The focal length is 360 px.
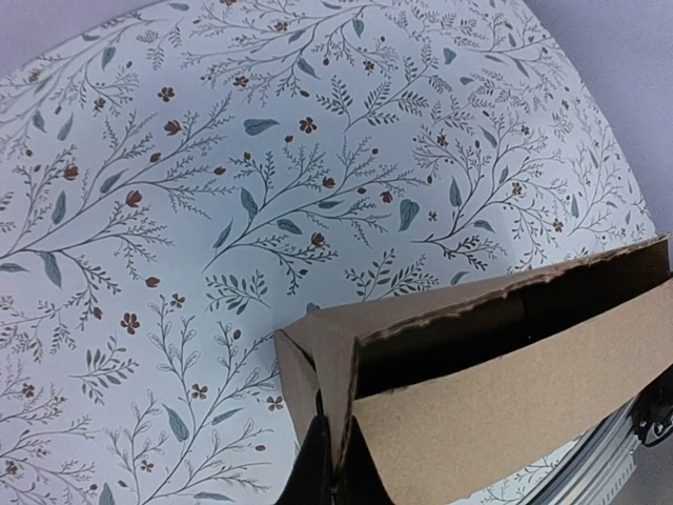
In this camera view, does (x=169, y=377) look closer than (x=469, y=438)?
No

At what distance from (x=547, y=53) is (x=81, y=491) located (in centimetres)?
81.5

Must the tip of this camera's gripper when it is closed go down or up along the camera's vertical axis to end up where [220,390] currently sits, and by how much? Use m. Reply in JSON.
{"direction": "down", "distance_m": 0.063}

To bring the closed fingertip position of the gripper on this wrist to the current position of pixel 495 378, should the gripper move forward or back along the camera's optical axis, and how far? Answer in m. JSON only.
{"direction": "forward", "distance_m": 0.023}

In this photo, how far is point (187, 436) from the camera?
25.0 cm

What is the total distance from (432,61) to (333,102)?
0.486 feet

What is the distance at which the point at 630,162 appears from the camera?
452 millimetres

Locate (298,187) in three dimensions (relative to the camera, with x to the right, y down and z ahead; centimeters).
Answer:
(-3.1, -5.2, 31.1)

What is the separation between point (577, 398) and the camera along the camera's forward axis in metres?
0.126

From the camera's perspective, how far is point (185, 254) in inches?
10.96

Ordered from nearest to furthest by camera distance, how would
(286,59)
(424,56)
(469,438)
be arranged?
(469,438), (286,59), (424,56)

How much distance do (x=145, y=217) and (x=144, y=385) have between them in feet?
0.461

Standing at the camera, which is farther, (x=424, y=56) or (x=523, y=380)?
(x=424, y=56)

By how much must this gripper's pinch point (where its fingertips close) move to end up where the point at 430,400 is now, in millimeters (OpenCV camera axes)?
(32, -2, 16)

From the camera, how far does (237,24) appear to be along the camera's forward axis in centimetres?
32.9

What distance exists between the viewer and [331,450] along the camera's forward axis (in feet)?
0.254

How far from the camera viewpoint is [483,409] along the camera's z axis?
113mm

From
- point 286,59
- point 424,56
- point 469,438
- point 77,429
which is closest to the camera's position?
point 469,438

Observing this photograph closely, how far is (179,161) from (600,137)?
58.9 cm

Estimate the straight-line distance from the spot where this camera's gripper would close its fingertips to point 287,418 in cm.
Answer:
20.3

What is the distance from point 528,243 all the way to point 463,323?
0.481 ft

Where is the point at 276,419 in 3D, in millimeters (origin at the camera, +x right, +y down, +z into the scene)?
(-47, 141, 270)

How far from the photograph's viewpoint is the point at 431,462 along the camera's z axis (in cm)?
10.7

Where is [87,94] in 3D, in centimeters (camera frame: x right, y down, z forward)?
(-24.6, -15.3, 27.9)

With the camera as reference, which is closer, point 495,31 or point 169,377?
point 169,377

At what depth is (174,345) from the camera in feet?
0.861

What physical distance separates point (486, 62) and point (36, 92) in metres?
0.541
